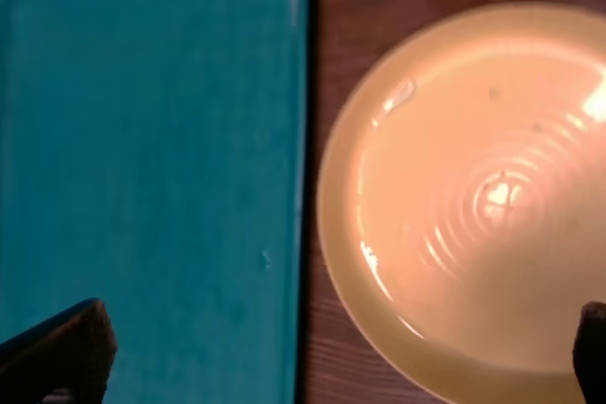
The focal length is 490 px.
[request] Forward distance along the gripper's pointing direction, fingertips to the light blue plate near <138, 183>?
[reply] 22.1 cm
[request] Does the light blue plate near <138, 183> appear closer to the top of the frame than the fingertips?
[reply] Yes
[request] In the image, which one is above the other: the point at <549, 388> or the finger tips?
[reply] The finger tips
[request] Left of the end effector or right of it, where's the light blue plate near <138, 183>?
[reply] Left
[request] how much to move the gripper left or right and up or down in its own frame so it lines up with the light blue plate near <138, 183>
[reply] Left 14.1 cm, then down 8.9 cm
